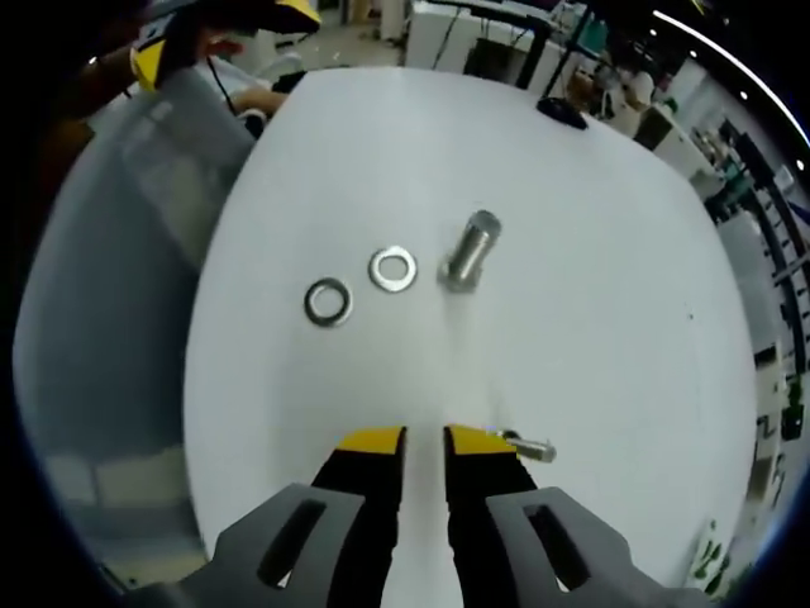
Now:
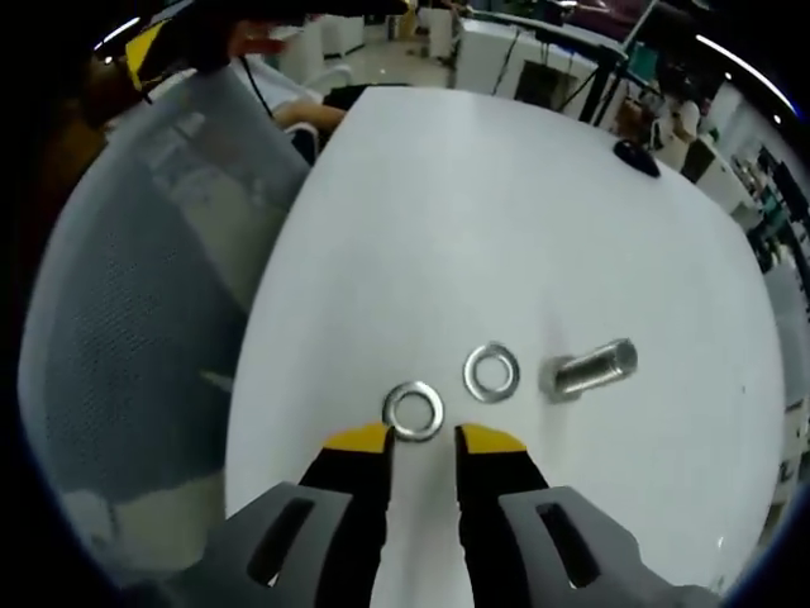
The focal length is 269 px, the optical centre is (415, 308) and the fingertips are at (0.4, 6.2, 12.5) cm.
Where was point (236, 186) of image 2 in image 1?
[195, 167]
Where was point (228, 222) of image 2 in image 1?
[188, 200]
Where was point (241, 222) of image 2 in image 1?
[198, 199]
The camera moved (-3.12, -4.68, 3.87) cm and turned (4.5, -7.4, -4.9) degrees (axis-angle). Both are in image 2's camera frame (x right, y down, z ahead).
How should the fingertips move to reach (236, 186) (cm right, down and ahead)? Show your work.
Same point in image 1: (195, 167)
Lens distortion: too large to triangulate
Depth by eye ≈ 17.4 cm
Right of the camera ≈ -15.4 cm
Down from the camera ≈ -10.4 cm
From the fingertips = (right, down, depth) − fingertips = (-15.4, -10.4, 17.4) − (0.4, 6.2, 12.5) = (-15.8, -16.6, 4.9) cm
Between the fingers? no
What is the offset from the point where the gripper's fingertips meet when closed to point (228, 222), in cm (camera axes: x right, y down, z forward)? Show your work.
Same point in image 1: (188, 200)
Lens distortion: too large to triangulate
Depth by eye ≈ 17.3 cm
Right of the camera ≈ -15.4 cm
Down from the camera ≈ -7.1 cm
From the fingertips = (right, down, depth) − fingertips = (-15.4, -7.1, 17.3) − (0.4, 6.2, 12.5) = (-15.8, -13.3, 4.8) cm
Between the fingers? no
